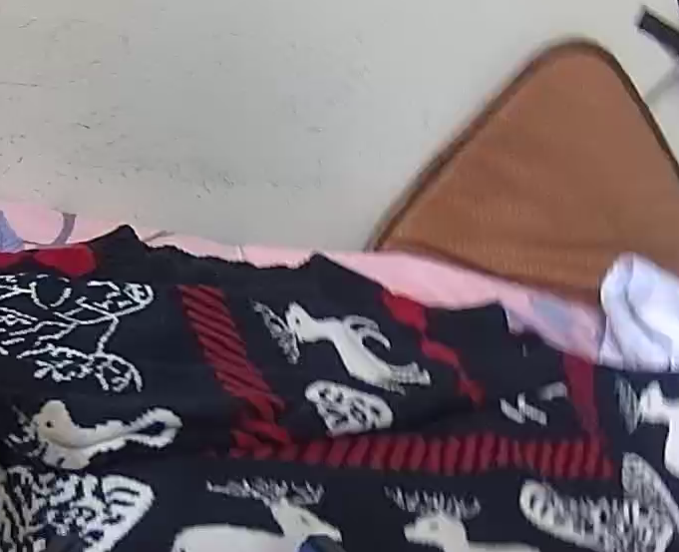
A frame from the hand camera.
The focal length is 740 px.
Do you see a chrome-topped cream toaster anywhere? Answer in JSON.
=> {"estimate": false}
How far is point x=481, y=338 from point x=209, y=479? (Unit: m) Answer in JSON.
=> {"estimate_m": 0.215}
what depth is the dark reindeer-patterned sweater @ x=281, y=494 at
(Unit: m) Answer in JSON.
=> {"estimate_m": 0.244}
